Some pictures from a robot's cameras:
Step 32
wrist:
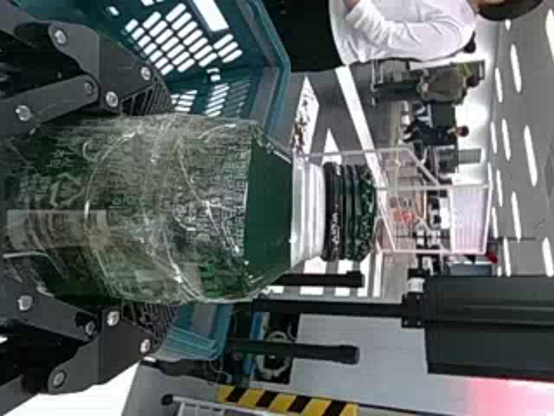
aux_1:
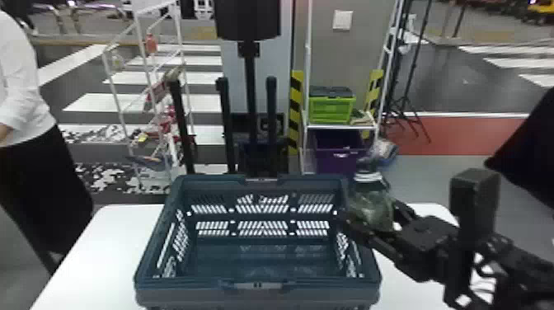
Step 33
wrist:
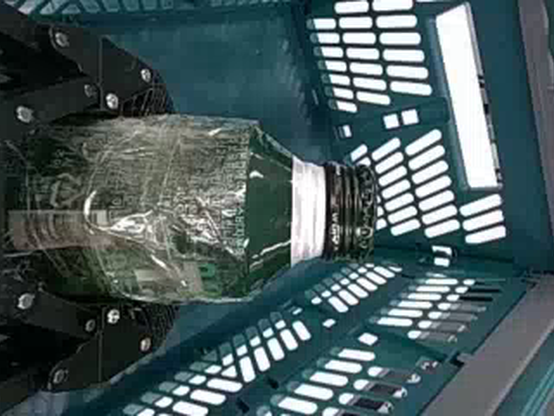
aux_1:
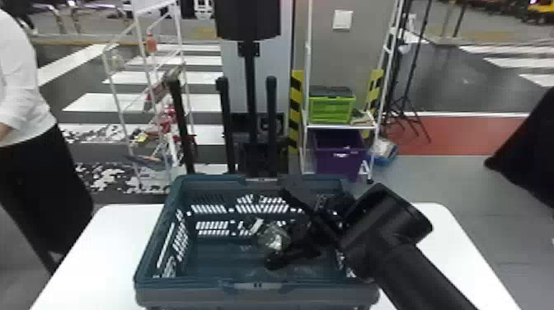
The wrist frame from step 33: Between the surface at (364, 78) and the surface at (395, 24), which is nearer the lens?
The surface at (395, 24).
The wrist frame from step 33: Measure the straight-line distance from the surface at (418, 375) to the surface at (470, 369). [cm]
3.2 cm.
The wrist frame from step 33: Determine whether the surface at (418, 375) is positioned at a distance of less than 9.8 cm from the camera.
No.
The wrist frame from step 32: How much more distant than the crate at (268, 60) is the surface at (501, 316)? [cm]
52.0 cm.
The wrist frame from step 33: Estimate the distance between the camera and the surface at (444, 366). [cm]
22.2 cm.
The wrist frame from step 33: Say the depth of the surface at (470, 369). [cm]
20.7 cm.
